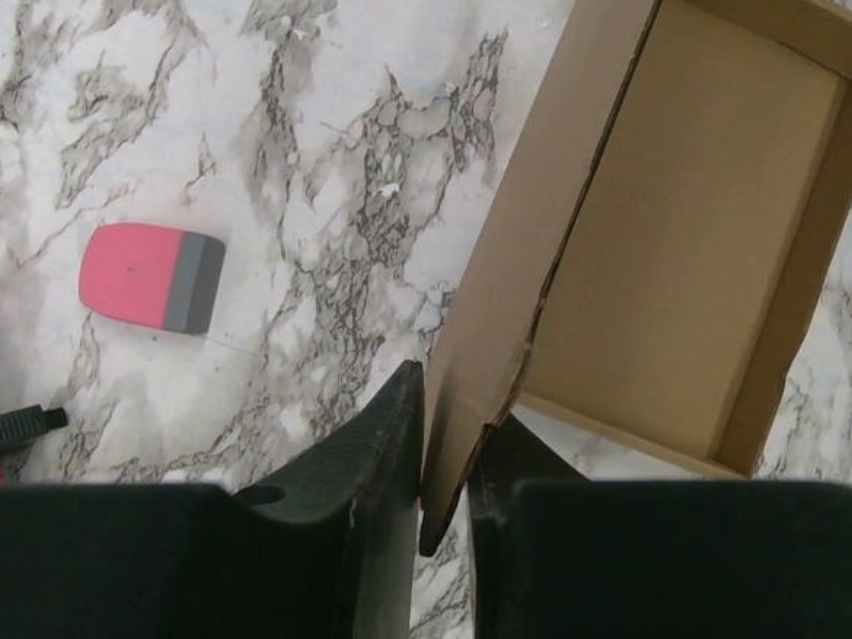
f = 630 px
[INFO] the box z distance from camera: 27.9 cm.
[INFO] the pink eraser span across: 5.4 cm.
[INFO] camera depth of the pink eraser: 26.3 cm.
